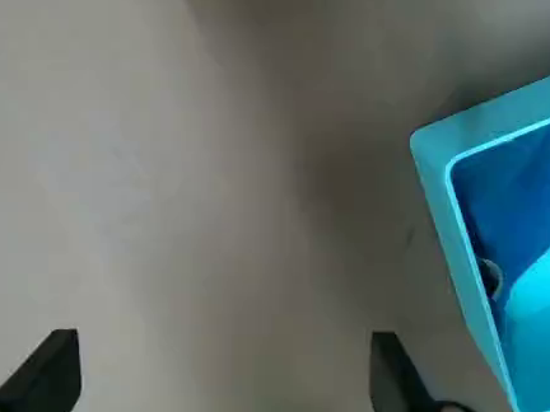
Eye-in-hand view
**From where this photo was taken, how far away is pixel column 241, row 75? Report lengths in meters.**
0.391

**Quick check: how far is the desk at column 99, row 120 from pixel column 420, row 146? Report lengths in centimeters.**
25.7

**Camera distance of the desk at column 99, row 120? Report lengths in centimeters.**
39.4

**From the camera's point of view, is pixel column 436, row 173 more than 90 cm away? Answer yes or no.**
no

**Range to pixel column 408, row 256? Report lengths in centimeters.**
46.1

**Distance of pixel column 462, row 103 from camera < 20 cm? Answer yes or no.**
no

